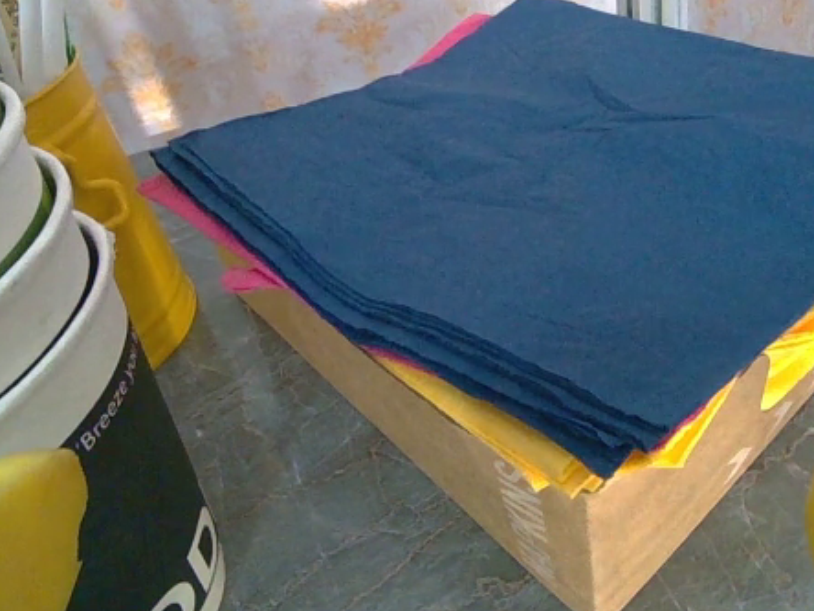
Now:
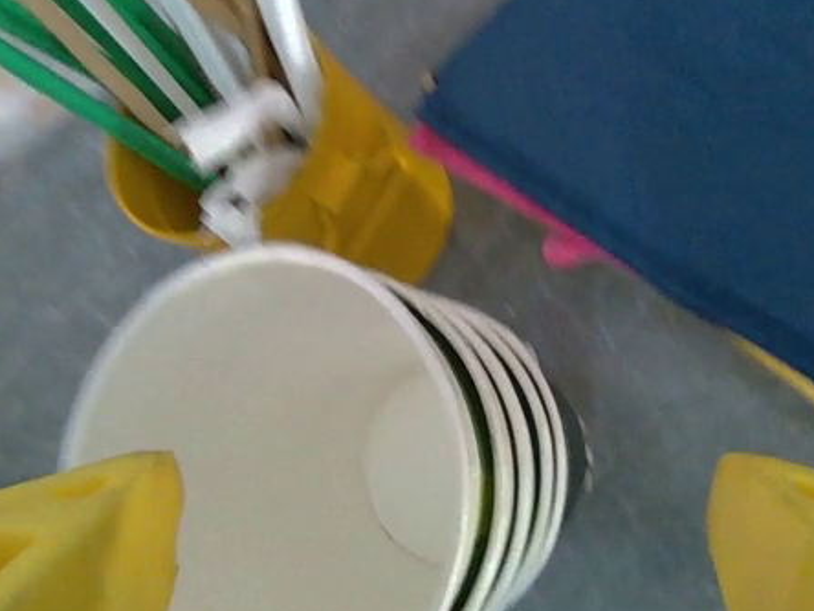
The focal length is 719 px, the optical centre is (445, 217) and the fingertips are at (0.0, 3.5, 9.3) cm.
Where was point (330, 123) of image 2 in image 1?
[49, 102]
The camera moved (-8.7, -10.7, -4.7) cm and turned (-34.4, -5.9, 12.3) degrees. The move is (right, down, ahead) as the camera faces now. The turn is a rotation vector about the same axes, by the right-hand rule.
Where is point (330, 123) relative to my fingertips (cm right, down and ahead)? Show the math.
In image 1: (49, 102)
Lens distortion: small
With the camera's turn undone = (49, 102) rotated by (34.4, 5.9, -12.3) degrees = (-27, -313)
Parallax in y = -313 - 123 = -436 px
Pixels from centre = -313 - 217 = -530 px
Depth = (focal length * move down - pixels from centre * move ahead) / parallax = (719 * (-10.7) - (-530) * (-4.7)) / (-436) = (-7693.3 - 2491) / (-436) = -10184.3 / (-436) = 23.4 cm
Right of the camera = (x - centre x) * depth / focal length = (330 - 445) * 23.4 / 719 = -3.7 cm
Down from the camera = (y - centre y) * depth / focal length = (123 - 217) * 23.4 / 719 = -3.1 cm
Offset = (right, down, depth) - fingertips = (-3.7, -3.1, 23.4) - (0.0, 3.5, 9.3) = (-3.7, -6.6, 14.1) cm
Between the fingers? no
